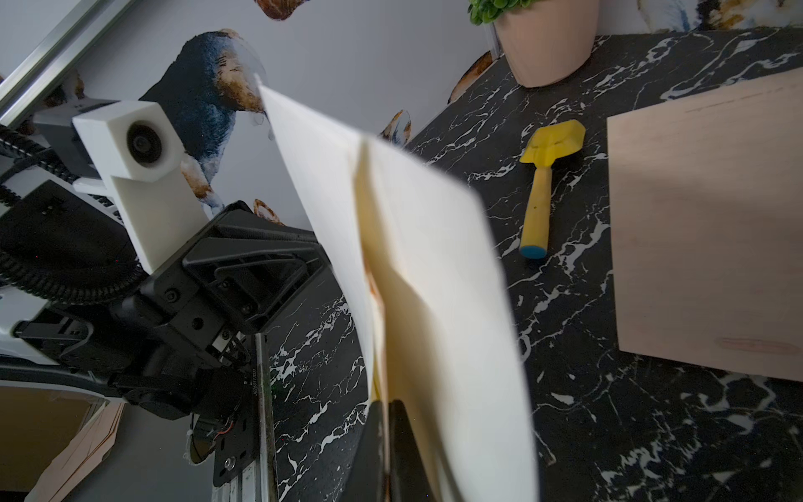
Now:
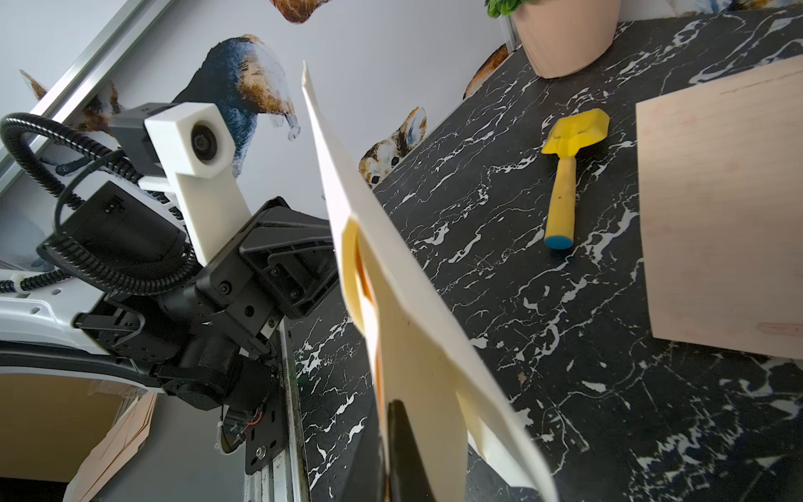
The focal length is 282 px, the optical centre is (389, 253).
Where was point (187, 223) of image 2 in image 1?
[128, 229]
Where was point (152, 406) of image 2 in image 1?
[119, 414]
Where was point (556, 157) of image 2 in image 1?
[533, 166]
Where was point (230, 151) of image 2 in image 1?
[177, 152]
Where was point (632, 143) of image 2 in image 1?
[606, 156]
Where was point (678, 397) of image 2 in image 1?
[642, 410]
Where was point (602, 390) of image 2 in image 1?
[569, 402]
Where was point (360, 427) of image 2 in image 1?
[333, 437]
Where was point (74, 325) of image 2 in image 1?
[14, 334]
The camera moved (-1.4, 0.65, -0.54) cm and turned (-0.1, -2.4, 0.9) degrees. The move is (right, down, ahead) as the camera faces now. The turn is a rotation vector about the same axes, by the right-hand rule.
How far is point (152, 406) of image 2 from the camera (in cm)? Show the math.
Match in image 1: (119, 414)
Lens distortion: small, but non-square pixels can throw off triangulation
Depth ≈ 60.1 cm
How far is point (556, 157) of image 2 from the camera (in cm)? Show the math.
Match in image 1: (533, 166)
Lens distortion: small
Without the rotation = (533, 166) rotated by (0.1, 2.4, -0.9) degrees = (547, 161)
Parallax in x = 547 - 556 = -9 px, too small to triangulate
Depth ≈ 36.4 cm
